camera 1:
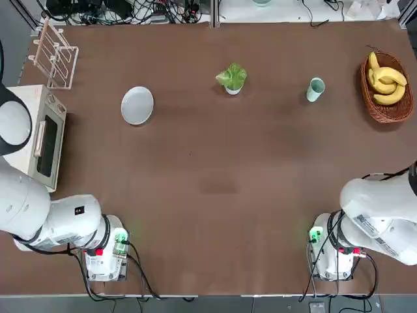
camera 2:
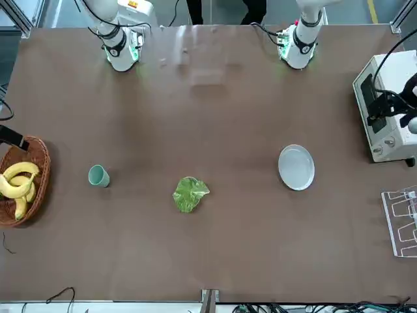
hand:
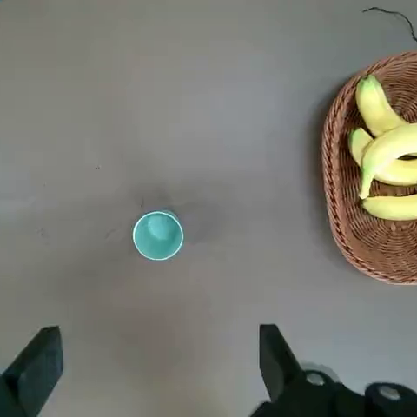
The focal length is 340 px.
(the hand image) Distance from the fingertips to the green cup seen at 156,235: seventeen inches.
